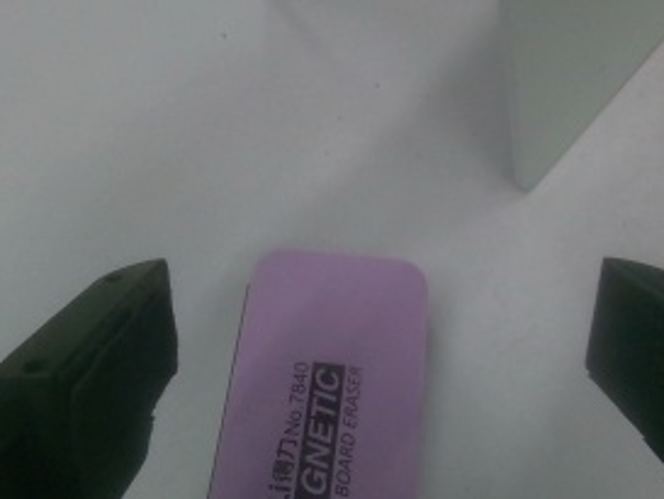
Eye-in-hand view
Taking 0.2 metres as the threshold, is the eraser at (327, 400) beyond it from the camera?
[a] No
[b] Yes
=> a
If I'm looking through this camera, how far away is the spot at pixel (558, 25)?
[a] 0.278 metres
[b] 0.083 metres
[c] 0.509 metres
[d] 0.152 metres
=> d
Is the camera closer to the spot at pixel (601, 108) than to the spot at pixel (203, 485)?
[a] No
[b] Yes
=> a
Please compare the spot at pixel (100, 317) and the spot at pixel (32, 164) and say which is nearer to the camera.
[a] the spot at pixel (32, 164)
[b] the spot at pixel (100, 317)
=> b
